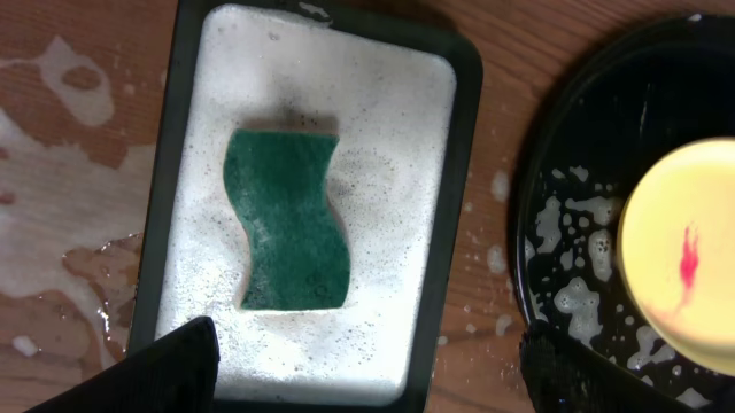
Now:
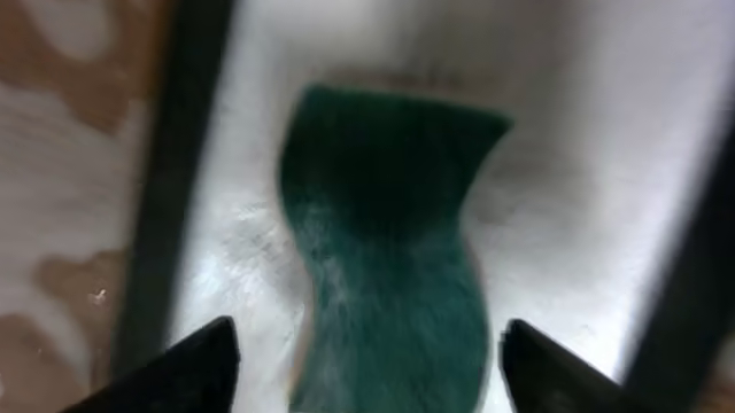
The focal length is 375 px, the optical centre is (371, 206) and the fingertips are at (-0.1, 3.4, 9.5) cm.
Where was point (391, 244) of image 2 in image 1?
[286, 205]
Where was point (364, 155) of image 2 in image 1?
[268, 163]
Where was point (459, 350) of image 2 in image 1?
[331, 259]
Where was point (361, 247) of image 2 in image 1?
[272, 209]
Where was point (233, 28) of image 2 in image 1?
[193, 104]
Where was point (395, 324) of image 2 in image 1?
[294, 249]
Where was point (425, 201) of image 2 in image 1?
[301, 182]
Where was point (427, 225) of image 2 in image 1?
[305, 194]
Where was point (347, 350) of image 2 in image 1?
[270, 268]
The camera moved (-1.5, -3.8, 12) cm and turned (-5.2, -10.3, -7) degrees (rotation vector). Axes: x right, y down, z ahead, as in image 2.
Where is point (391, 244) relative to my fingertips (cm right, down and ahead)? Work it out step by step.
Match in image 1: (286, 205)
Lens distortion: small
Without the rotation = (286, 205) rotated by (5.2, 10.3, 7) degrees = (357, 165)
Parallax in y = 165 - 244 = -79 px
Pixels from centre = 165 - 206 = -41 px
Depth = (focal length * move down - pixels from centre * move ahead) / parallax = (375 * (-3.8) - (-41) * 12) / (-79) = (-1425 - (-492)) / (-79) = -933 / (-79) = 11.8 cm
Right of the camera = (x - centre x) * depth / focal length = (391 - 371) * 11.8 / 375 = 0.6 cm
Down from the camera = (y - centre y) * depth / focal length = (244 - 206) * 11.8 / 375 = 1.2 cm
Offset = (right, down, depth) - fingertips = (0.6, 1.2, 11.8) - (-0.1, 3.4, 9.5) = (0.7, -2.2, 2.3) cm
Is that point where the fingertips would close? no
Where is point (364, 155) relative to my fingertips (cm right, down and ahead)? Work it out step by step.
Match in image 1: (268, 163)
Lens distortion: small
Without the rotation = (268, 163) rotated by (5.2, 10.3, 7) degrees = (345, 122)
Parallax in y = 122 - 155 = -33 px
Pixels from centre = 122 - 206 = -84 px
Depth = (focal length * move down - pixels from centre * move ahead) / parallax = (375 * (-3.8) - (-84) * 12) / (-33) = (-1425 - (-1008)) / (-33) = -417 / (-33) = 12.6 cm
Right of the camera = (x - centre x) * depth / focal length = (364 - 371) * 12.6 / 375 = -0.2 cm
Down from the camera = (y - centre y) * depth / focal length = (155 - 206) * 12.6 / 375 = -1.7 cm
Offset = (right, down, depth) - fingertips = (-0.2, -1.7, 12.6) - (-0.1, 3.4, 9.5) = (-0.1, -5.1, 3.1) cm
Is that point where the fingertips would close? no
